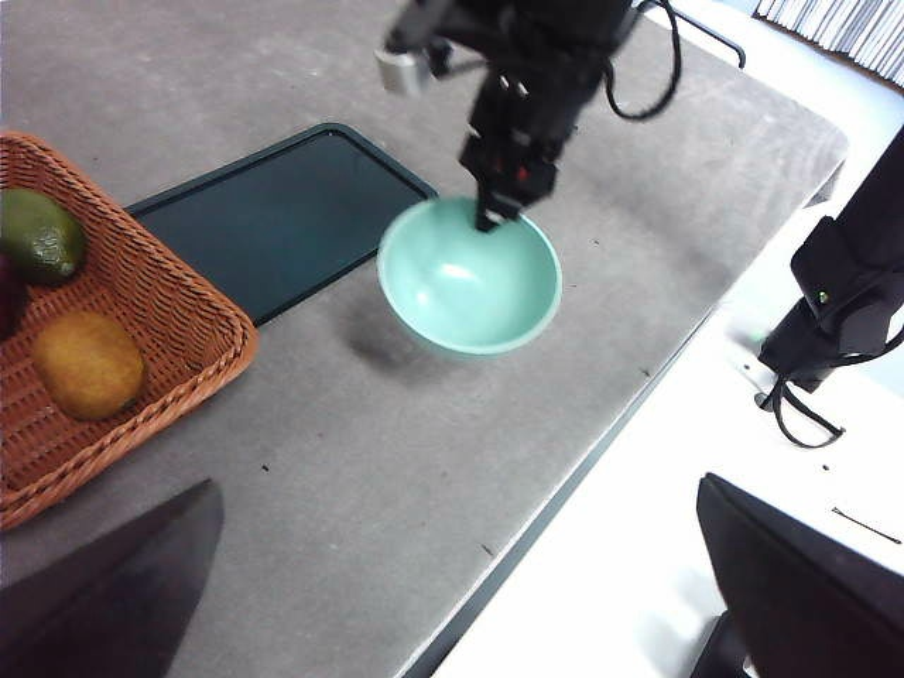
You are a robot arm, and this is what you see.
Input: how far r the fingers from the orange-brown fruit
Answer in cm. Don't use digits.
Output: thirty-five centimetres
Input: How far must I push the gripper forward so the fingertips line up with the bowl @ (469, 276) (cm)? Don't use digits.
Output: thirty-eight centimetres
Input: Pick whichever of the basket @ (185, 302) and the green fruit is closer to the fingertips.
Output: the basket
